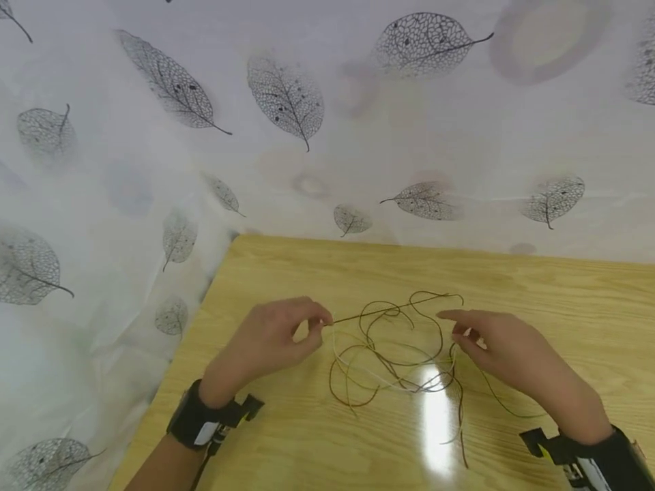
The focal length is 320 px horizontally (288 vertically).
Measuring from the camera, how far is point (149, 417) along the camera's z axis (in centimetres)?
54.6

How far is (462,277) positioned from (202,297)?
524 mm

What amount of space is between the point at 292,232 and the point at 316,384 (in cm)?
35.0

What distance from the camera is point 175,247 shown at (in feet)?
1.942

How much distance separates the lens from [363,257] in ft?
2.230

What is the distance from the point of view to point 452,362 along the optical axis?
1.712 ft

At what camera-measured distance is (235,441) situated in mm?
500

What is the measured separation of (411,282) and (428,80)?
0.380 meters

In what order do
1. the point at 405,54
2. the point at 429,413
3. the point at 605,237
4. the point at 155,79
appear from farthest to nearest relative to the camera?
the point at 605,237 > the point at 429,413 > the point at 155,79 > the point at 405,54

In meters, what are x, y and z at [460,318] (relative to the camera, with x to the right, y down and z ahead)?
(0.171, 0.105, 0.418)

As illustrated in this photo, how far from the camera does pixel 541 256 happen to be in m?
0.610

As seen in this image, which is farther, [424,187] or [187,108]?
[424,187]

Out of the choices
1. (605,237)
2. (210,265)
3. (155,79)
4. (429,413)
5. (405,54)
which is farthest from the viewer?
(210,265)

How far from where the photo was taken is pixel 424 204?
1.850 ft

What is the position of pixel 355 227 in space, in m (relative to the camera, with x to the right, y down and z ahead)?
(0.058, -0.040, 0.661)

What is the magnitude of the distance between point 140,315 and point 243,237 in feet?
1.029

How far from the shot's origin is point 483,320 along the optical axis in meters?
0.388

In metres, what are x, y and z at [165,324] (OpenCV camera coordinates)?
(-0.280, 0.151, 0.557)

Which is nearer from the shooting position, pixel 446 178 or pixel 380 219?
pixel 446 178

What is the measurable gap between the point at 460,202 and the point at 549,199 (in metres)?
0.126

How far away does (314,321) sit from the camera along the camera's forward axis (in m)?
0.445

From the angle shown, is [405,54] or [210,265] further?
[210,265]

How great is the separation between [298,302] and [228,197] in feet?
1.135
